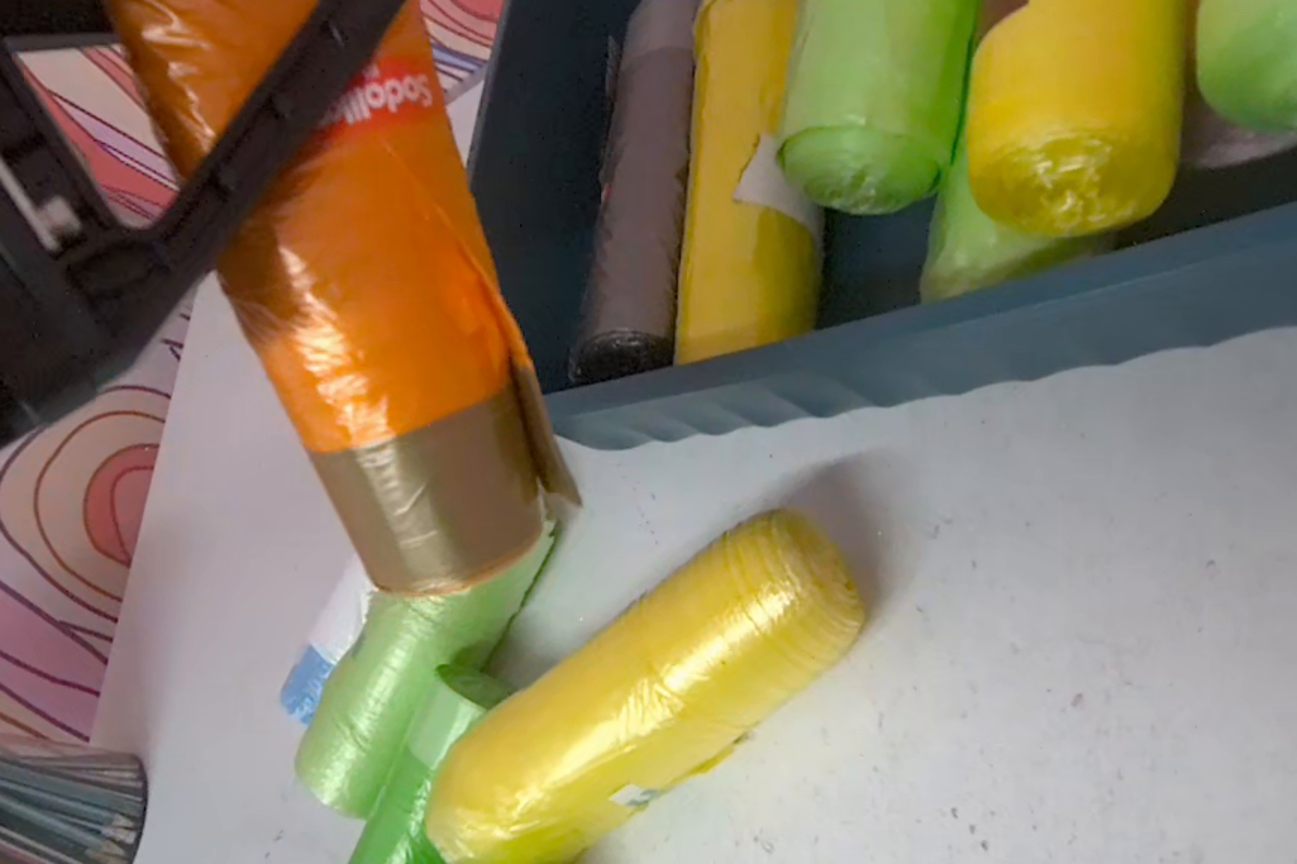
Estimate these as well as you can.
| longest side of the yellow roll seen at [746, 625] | 16.2 centimeters |
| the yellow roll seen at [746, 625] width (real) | 5.0 centimeters |
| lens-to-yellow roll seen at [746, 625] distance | 29.1 centimeters |
